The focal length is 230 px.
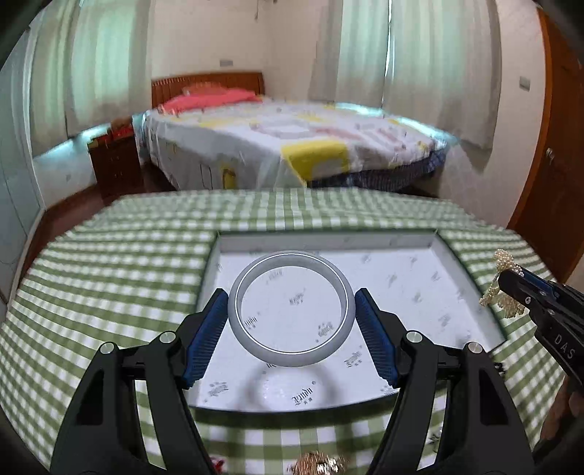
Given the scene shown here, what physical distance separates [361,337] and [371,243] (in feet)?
0.458

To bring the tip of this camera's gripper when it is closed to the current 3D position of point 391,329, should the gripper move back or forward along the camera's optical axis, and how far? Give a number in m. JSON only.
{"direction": "back", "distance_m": 0.054}

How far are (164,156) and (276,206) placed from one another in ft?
3.883

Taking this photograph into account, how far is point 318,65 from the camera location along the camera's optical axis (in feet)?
5.289

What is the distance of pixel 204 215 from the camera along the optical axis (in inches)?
14.11

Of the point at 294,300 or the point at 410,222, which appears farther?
the point at 410,222

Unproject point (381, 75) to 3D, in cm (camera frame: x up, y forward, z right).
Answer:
(123.6, 130.7, 69.4)

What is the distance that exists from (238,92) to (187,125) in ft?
4.332

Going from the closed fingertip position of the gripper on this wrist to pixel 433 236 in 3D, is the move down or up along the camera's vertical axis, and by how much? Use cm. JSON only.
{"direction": "up", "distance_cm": 3.3}

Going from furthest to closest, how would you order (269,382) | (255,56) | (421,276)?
(255,56)
(421,276)
(269,382)

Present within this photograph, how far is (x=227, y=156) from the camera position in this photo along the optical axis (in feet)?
1.949

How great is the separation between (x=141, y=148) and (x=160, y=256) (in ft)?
7.003

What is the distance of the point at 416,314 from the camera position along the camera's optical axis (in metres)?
0.216

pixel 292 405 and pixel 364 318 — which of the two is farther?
pixel 292 405

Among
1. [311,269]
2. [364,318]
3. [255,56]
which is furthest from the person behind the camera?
[255,56]

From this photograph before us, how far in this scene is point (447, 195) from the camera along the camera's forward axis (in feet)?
4.505

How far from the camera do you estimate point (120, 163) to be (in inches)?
56.60

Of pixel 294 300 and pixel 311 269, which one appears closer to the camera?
pixel 311 269

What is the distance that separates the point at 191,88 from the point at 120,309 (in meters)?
2.205

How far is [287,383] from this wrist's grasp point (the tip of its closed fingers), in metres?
0.094

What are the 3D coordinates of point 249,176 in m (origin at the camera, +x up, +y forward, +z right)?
(0.150, 0.552, -0.109)

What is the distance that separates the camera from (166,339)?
0.218 feet

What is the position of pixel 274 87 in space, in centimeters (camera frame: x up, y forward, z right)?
(174.6, 222.6, -20.3)

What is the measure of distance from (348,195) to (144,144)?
6.800ft

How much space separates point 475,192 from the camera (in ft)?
3.907

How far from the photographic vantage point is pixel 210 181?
0.734 meters

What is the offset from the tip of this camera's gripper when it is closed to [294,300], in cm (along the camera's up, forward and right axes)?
(-3.4, 10.3, 0.3)
